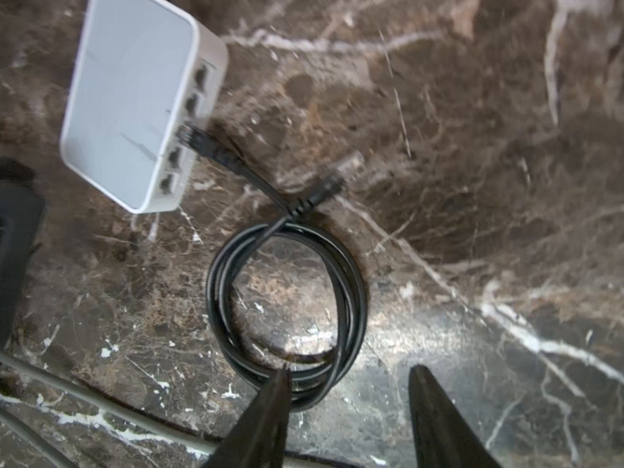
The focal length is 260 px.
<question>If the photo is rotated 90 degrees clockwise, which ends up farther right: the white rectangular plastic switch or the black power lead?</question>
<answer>The white rectangular plastic switch.</answer>
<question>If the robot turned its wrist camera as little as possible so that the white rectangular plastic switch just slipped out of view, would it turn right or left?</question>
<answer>Right.</answer>
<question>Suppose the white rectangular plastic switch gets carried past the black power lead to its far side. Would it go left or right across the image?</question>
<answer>Right.</answer>
